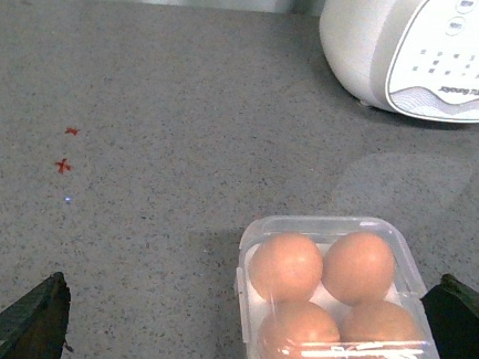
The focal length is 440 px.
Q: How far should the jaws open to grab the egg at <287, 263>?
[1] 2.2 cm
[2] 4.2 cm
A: 2
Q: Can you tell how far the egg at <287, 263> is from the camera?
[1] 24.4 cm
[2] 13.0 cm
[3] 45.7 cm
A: 1
